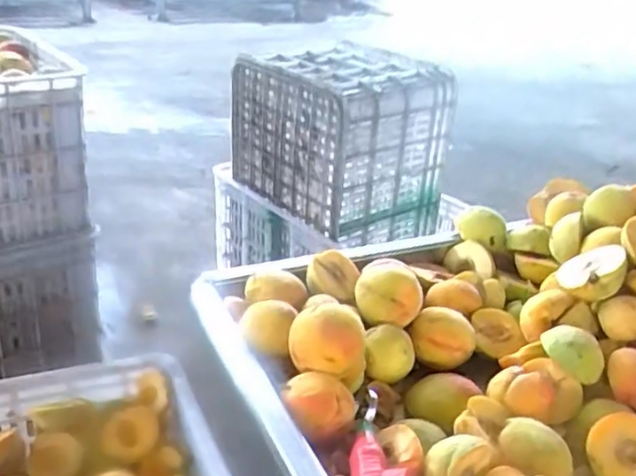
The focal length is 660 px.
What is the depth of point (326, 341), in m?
0.52
